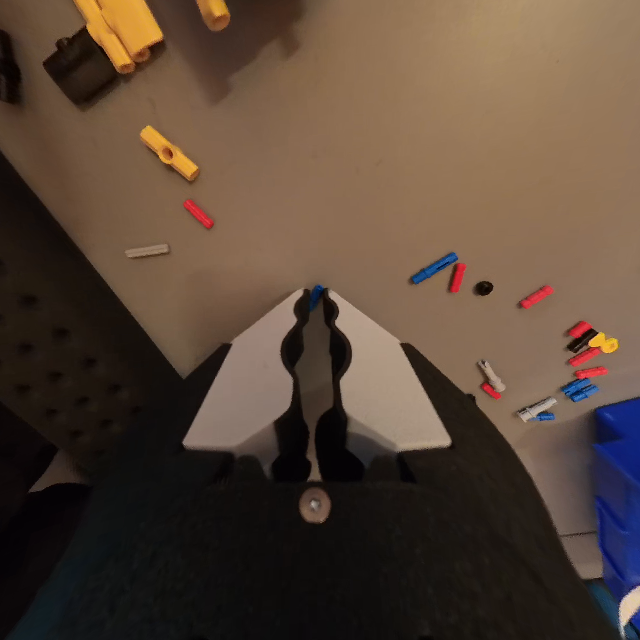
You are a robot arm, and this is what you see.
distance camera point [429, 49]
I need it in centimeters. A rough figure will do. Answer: 10 centimeters
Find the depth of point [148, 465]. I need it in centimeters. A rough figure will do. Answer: 6 centimeters
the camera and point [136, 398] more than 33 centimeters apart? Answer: no
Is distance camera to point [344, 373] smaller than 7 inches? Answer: yes
